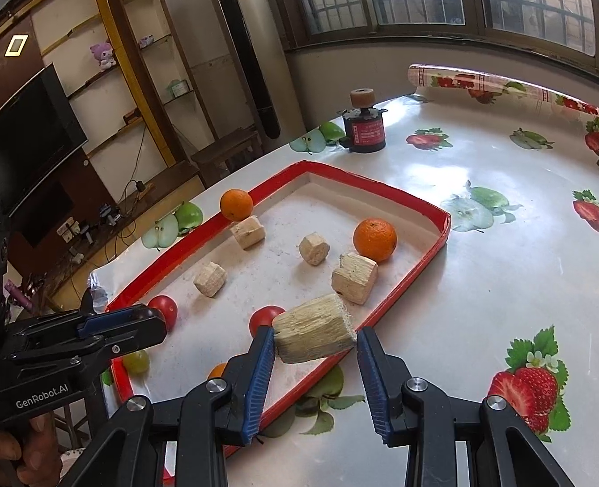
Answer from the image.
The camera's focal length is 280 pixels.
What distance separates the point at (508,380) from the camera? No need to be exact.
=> 0.13m.
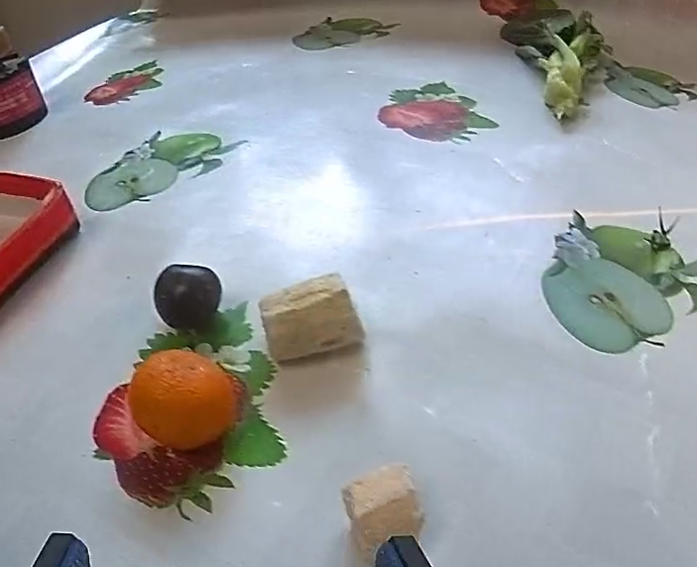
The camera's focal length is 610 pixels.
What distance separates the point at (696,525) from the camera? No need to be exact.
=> 0.17m.
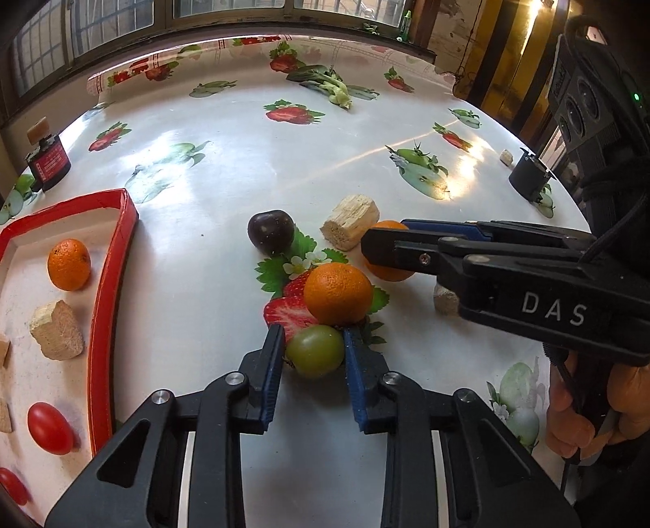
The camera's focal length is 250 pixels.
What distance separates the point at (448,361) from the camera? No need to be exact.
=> 0.13m.
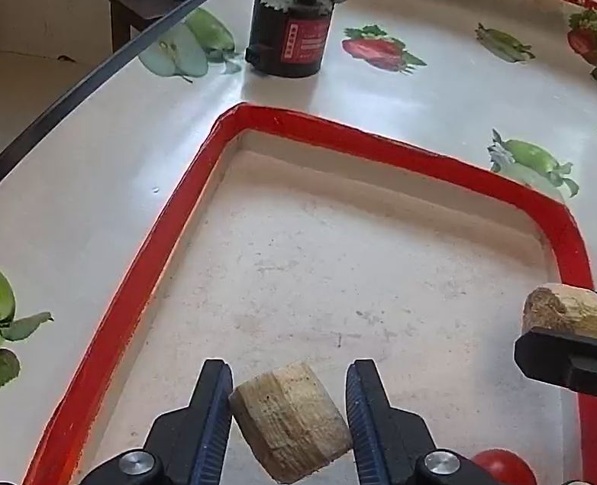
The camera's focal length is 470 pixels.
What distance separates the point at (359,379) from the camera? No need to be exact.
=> 0.11m.
